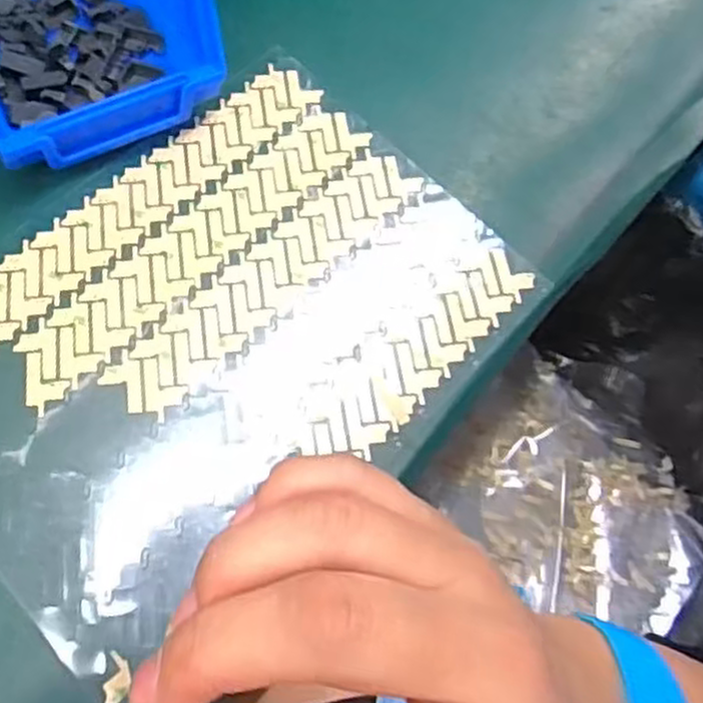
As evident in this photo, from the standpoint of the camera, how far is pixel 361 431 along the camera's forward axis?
320mm

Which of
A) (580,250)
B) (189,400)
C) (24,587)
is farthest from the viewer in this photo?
(580,250)

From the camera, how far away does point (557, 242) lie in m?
0.367

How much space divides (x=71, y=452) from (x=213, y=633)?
165 millimetres

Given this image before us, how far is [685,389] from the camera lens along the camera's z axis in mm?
687

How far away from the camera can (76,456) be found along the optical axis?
0.295m

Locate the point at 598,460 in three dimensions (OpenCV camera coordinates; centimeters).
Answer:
(22.0, 9.3, 76.3)

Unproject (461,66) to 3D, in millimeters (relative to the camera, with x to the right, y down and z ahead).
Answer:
(55, -149, 390)

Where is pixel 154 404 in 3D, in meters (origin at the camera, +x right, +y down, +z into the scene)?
(-0.081, 0.020, 0.308)

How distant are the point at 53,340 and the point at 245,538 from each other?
0.176 m

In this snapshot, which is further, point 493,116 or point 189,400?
point 493,116

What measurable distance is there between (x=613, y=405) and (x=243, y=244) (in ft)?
1.772

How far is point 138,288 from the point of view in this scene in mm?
321

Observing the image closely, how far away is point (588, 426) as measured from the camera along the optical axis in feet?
2.565

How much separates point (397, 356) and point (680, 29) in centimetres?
26.1

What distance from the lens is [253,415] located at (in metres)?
0.315

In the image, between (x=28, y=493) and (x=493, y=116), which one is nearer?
(x=28, y=493)

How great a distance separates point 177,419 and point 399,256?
12.3 centimetres

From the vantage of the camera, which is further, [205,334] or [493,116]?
[493,116]

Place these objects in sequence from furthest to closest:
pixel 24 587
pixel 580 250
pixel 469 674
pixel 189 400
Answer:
pixel 580 250
pixel 189 400
pixel 24 587
pixel 469 674

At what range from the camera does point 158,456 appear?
30.3cm

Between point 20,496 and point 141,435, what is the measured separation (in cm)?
5.0

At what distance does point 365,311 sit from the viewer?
1.114 ft
